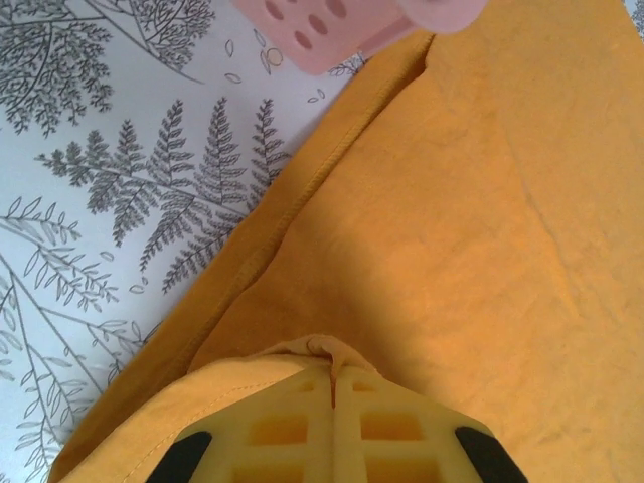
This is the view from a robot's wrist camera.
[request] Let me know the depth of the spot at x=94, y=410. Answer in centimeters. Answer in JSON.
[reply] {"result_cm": 14.8}
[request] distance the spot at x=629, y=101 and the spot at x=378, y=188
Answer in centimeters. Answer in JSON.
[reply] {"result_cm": 22.8}
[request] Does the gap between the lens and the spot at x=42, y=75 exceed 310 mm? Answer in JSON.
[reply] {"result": false}
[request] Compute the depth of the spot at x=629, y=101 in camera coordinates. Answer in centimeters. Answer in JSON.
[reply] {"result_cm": 28.5}
